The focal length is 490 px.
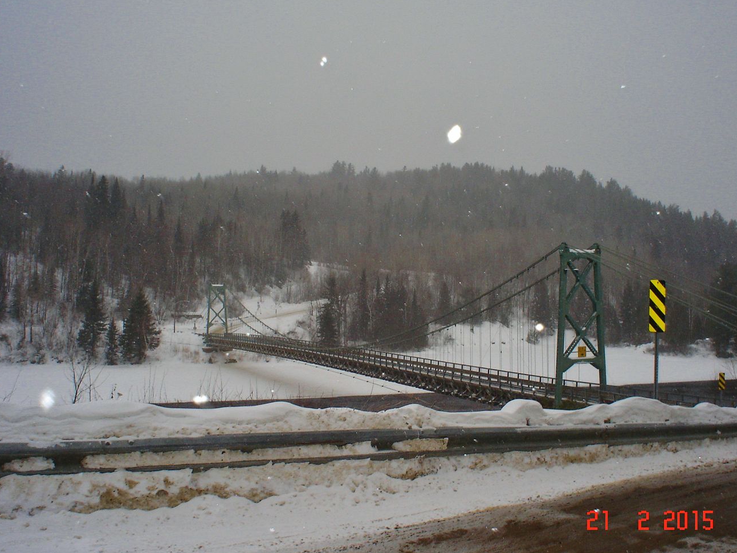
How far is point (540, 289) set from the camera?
230 ft

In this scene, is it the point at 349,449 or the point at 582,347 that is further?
the point at 582,347

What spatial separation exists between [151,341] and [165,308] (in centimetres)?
2705

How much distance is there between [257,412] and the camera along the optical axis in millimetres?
5702

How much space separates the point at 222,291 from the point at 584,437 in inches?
3085

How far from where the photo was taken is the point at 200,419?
5.37 m

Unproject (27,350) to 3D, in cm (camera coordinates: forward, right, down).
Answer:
(5091, -3417, 741)

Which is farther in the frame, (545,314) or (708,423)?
(545,314)

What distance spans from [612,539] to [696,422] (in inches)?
197

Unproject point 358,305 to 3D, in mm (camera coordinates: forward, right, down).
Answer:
(69028, -1384, 4105)

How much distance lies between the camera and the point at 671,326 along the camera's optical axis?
5512 centimetres

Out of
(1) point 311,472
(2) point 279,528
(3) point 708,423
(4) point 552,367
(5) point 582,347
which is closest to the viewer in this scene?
(2) point 279,528

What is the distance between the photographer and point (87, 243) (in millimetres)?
81368

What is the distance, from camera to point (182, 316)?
7767cm

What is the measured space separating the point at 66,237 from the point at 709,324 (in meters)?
87.6

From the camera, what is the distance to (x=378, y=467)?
5.39 m

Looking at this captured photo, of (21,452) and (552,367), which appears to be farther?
(552,367)

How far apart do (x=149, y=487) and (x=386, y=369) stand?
3103 cm

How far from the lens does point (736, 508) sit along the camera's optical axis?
5.37 metres

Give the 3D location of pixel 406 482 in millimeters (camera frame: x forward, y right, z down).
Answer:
(5398, 419, 2236)

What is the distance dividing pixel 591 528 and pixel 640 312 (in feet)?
215

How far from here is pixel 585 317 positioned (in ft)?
196

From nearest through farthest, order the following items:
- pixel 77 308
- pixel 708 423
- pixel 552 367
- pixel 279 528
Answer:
pixel 279 528, pixel 708 423, pixel 552 367, pixel 77 308
